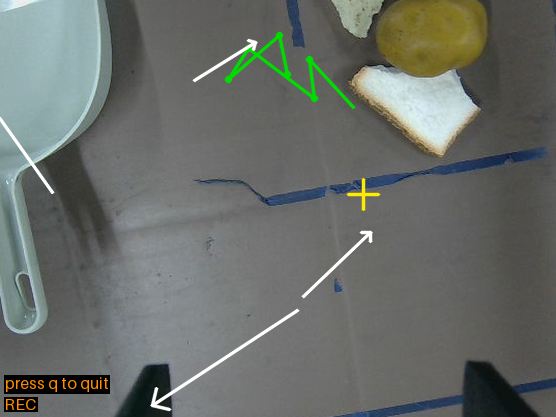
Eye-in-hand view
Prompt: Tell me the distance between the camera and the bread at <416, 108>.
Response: approximately 43.2 centimeters

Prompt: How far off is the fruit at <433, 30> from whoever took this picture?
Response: approximately 38.0 centimeters

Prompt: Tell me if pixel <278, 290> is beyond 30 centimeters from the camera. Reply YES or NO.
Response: YES

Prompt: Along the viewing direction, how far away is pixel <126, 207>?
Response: approximately 46.0 centimeters

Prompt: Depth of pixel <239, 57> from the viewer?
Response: approximately 43.5 centimeters

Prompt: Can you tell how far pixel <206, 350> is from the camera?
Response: approximately 48.8 centimeters

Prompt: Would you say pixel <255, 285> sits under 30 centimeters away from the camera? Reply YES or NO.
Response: NO

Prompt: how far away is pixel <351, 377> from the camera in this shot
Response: approximately 49.5 centimeters

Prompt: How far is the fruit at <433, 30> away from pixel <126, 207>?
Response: approximately 31.3 centimeters

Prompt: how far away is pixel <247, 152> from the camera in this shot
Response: approximately 45.1 centimeters

